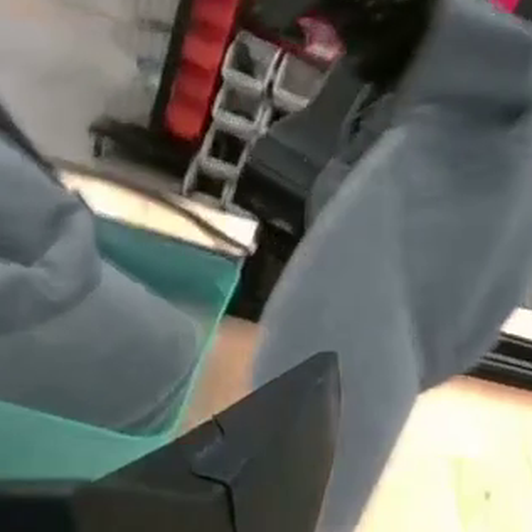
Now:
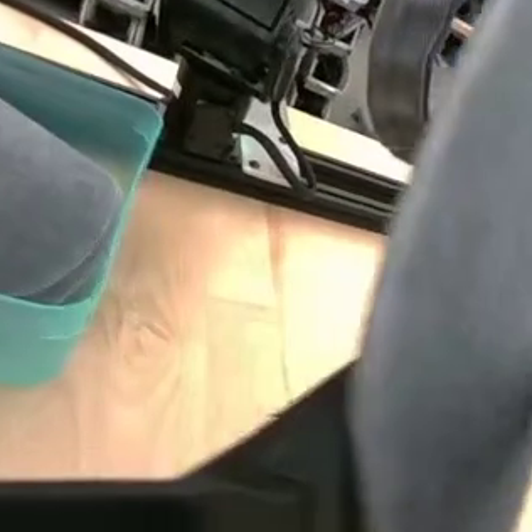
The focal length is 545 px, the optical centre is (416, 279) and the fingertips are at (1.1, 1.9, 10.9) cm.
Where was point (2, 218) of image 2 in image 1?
[110, 363]
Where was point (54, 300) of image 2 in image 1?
[141, 432]
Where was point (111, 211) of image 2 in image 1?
[193, 354]
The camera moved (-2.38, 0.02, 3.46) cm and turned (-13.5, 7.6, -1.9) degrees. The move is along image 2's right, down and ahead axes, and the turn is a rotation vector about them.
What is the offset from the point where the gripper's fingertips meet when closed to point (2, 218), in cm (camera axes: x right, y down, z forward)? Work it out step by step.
Same point in image 1: (110, 363)
Lens distortion: small
Without the rotation = (110, 363) rotated by (13.5, -7.6, 1.9) degrees = (8, 223)
Disparity in x = 8 - 2 = 6 px, too small to triangulate
Estimated depth: about 25.2 cm
Right of the camera: about -19.4 cm
Down from the camera: about -2.9 cm
From the fingertips = (right, down, depth) - fingertips = (-19.4, -2.9, 25.2) - (1.1, 1.9, 10.9) = (-20.5, -4.8, 14.3) cm
Is that point where the fingertips would close? no
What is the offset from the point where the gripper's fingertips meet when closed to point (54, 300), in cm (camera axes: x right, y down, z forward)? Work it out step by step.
Same point in image 1: (141, 432)
Lens distortion: small
Without the rotation = (141, 432) rotated by (13.5, -7.6, 1.9) degrees = (52, 296)
Disparity in y = 296 - 300 = -4 px, too small to triangulate
Estimated depth: about 25.6 cm
Right of the camera: about -17.2 cm
Down from the camera: about 1.0 cm
From the fingertips = (right, down, depth) - fingertips = (-17.2, 1.0, 25.6) - (1.1, 1.9, 10.9) = (-18.3, -0.9, 14.7) cm
Is that point where the fingertips would close? no
